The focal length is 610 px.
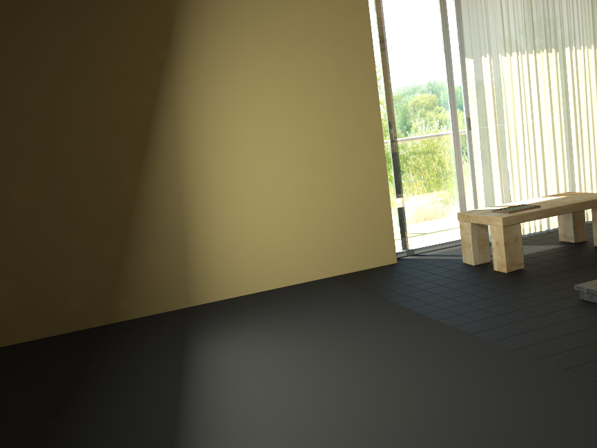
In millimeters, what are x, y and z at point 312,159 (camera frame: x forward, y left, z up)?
(4804, -113, 505)

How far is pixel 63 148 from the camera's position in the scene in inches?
162

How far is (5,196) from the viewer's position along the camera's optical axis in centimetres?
401

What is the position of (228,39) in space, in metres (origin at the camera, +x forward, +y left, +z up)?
(4.48, 0.52, 1.36)

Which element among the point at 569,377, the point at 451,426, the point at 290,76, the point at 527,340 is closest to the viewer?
the point at 451,426

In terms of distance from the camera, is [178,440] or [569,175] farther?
[569,175]

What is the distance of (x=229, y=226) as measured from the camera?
4600mm

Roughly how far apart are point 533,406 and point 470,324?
103 cm

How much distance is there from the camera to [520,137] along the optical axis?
549 cm

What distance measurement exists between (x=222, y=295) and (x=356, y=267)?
1136 millimetres

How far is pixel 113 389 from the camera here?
10.1 ft

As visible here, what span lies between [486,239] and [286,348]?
213cm

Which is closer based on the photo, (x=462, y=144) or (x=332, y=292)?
(x=332, y=292)

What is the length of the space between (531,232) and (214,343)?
332cm

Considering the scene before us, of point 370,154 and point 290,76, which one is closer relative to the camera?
point 290,76

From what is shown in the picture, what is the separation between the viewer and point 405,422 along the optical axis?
239 centimetres

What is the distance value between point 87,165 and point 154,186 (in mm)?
487

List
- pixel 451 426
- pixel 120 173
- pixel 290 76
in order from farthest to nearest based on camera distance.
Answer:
pixel 290 76 → pixel 120 173 → pixel 451 426

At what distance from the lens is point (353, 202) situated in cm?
497

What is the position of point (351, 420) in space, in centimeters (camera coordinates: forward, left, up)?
(246, -21, -78)

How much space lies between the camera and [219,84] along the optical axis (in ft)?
14.7

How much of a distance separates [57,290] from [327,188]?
7.04ft

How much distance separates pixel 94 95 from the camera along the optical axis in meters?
4.16
